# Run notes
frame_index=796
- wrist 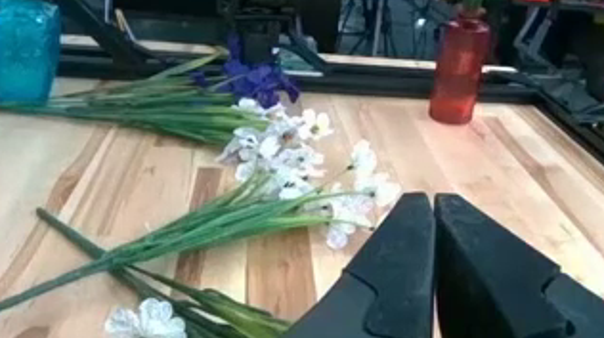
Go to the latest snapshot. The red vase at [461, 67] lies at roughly 68.7 centimetres from the camera.
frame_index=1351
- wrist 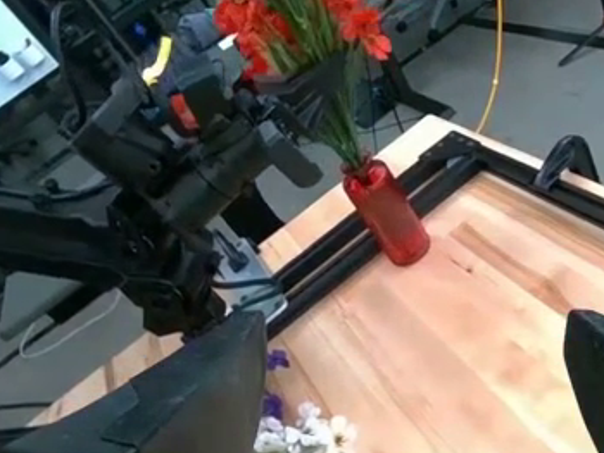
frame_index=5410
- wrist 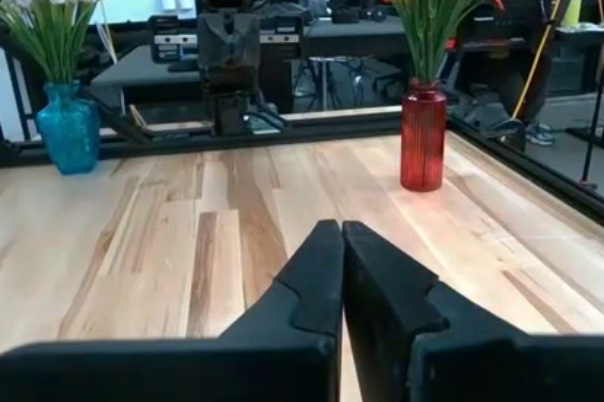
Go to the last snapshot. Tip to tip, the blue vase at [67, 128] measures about 12.8 centimetres.
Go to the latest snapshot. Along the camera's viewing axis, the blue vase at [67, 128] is 64.9 centimetres out.
